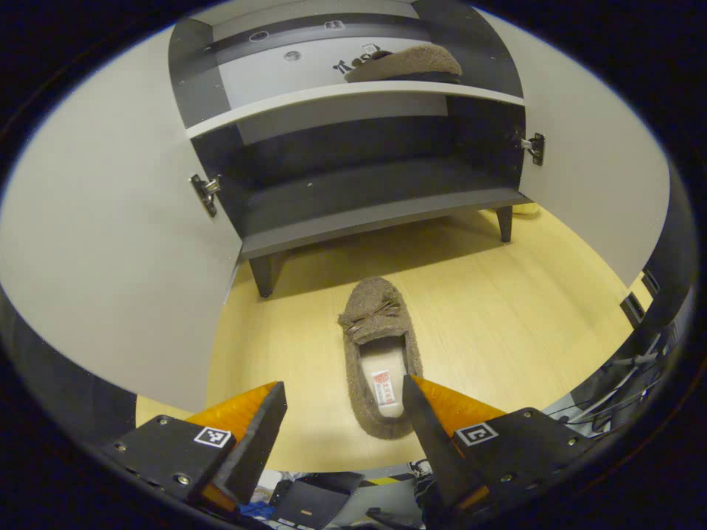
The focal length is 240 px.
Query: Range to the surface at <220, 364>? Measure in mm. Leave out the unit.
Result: 270
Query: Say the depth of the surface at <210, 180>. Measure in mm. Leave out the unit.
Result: 242
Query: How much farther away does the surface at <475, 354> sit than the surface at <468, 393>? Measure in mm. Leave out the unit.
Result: 34
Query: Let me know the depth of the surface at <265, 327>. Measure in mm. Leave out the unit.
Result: 312
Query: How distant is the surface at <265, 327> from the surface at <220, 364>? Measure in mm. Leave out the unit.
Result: 95
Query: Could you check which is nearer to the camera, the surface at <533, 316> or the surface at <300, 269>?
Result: surface at <533, 316>
